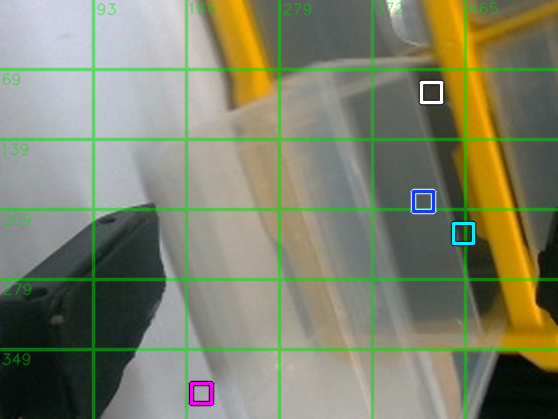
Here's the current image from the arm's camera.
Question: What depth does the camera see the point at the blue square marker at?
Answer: Around 0.176 m

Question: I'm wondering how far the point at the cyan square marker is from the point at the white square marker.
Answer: Around 0.063 m

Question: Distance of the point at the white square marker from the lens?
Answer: Around 0.174 m

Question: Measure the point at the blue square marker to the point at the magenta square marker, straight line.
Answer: Around 0.122 m

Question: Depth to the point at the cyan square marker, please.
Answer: Around 0.188 m

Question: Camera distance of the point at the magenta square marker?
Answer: Around 0.187 m

